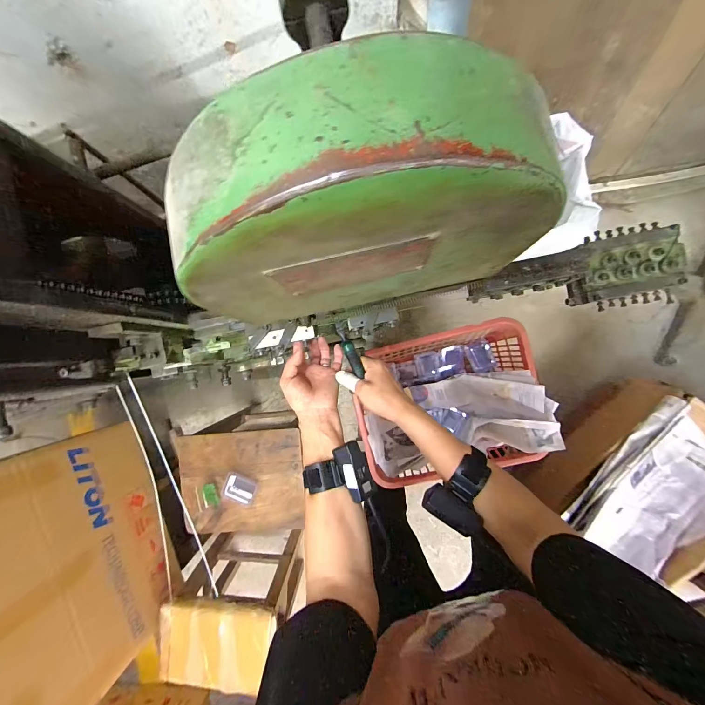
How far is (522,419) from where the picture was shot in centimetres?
79.6

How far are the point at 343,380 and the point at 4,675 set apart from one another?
2.938 feet

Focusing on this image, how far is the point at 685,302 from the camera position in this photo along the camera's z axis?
1.236 metres

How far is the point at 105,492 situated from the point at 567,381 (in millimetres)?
1596

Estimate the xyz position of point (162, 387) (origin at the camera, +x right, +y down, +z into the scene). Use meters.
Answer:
(-0.775, 0.141, 1.241)

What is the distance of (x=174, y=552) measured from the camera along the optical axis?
101.3 centimetres

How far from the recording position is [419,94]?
0.458 feet

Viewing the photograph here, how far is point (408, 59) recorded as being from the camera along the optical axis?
0.140 metres

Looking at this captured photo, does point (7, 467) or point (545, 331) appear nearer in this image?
point (7, 467)

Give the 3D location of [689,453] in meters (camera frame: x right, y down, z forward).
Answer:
(1.156, 0.347, 1.044)

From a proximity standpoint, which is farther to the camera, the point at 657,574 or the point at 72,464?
the point at 657,574

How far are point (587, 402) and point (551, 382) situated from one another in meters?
0.169

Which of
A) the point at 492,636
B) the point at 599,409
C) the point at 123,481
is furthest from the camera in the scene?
the point at 599,409

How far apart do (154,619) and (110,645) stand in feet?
0.351

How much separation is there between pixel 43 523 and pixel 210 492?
36.8 cm

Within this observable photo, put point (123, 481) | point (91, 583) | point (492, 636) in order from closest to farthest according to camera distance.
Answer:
point (492, 636) → point (91, 583) → point (123, 481)

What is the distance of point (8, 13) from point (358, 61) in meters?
0.863

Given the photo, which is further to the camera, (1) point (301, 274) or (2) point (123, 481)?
(2) point (123, 481)

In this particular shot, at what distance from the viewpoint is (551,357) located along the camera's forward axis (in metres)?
1.226

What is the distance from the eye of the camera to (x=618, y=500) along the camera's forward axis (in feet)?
3.374

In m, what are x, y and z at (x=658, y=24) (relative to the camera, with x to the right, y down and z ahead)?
(0.678, -0.728, 0.676)

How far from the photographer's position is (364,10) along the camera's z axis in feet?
2.259

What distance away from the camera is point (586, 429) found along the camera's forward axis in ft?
3.341
